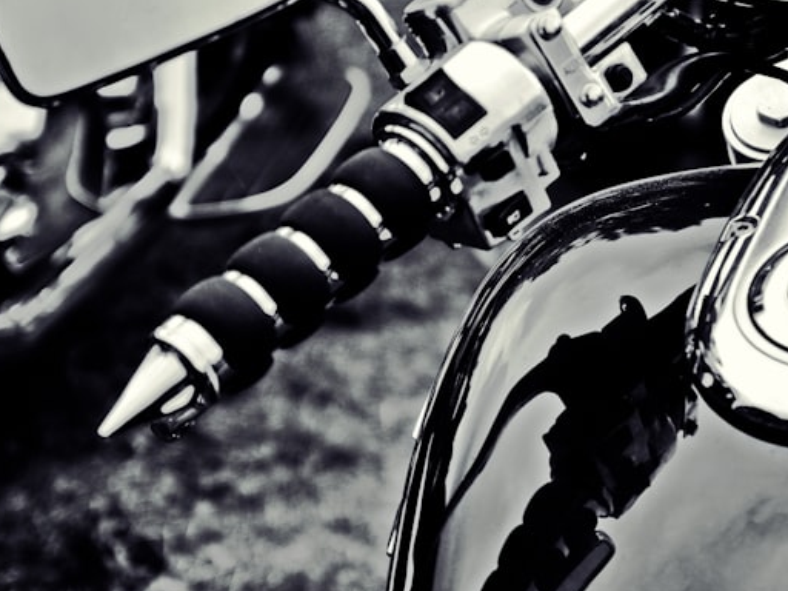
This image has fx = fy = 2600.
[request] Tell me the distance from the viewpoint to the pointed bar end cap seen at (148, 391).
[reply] 96.2 cm
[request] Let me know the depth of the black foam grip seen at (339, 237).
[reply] 98.6 cm
